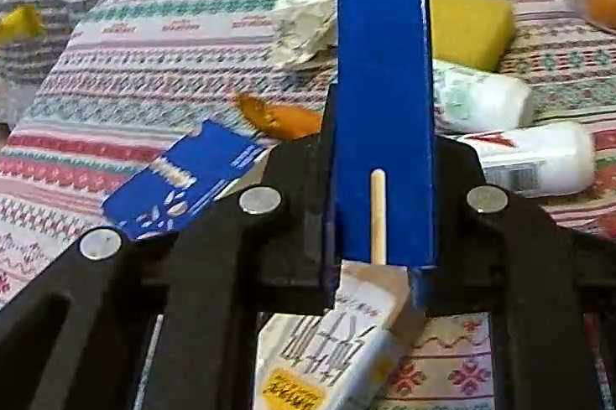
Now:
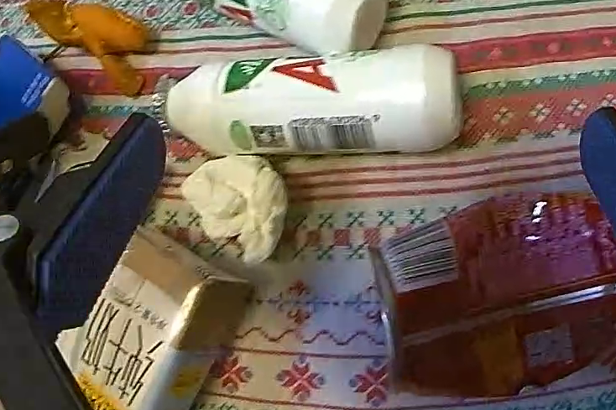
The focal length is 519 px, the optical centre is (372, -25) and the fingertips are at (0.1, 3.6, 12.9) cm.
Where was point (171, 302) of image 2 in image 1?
[387, 294]
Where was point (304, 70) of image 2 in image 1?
[489, 137]
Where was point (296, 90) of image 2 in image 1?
[484, 149]
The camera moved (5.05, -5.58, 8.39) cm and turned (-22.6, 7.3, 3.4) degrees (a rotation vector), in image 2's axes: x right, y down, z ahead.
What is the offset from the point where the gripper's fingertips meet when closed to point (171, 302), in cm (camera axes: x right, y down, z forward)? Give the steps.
Same point in image 1: (387, 294)
Lens distortion: too large to triangulate
Depth by eye ≈ 13.5 cm
Right of the camera ≈ -6.5 cm
Down from the camera ≈ 10.7 cm
Offset = (right, down, depth) - fingertips = (-6.5, 10.7, 13.5) - (0.1, 3.6, 12.9) = (-6.6, 7.1, 0.6) cm
Between the fingers? no
